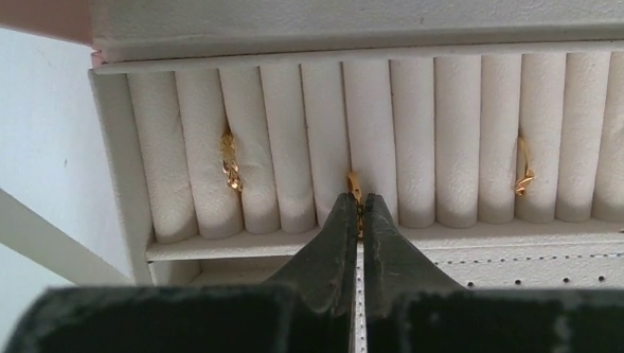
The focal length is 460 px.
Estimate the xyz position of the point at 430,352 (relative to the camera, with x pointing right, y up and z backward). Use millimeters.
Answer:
(8, -12, -31)

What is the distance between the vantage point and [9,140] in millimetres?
236

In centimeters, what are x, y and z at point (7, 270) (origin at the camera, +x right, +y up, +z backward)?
(-15.9, -4.9, -26.3)

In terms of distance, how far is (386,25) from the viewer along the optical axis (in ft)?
0.393

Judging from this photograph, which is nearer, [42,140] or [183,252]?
[183,252]

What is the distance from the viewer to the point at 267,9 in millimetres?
123

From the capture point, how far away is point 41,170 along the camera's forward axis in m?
0.240

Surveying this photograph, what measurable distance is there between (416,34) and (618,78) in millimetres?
67

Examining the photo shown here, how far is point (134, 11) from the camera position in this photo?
127 millimetres

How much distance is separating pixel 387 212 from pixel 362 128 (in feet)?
0.106

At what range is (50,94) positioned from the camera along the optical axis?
0.225 metres

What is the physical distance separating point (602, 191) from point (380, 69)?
0.279 feet

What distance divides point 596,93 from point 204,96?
123 mm

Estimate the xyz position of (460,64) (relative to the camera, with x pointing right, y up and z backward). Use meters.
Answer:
(0.045, 0.034, -0.133)

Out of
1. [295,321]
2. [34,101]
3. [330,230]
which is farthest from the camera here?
[34,101]

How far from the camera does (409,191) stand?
14.9cm

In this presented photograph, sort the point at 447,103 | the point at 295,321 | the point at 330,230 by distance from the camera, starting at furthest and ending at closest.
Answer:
the point at 447,103 → the point at 330,230 → the point at 295,321

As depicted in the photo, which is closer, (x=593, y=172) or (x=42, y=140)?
(x=593, y=172)

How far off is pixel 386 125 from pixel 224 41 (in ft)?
0.178

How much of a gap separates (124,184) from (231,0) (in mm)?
66

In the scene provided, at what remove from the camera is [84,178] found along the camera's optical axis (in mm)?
239

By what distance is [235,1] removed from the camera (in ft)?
0.404
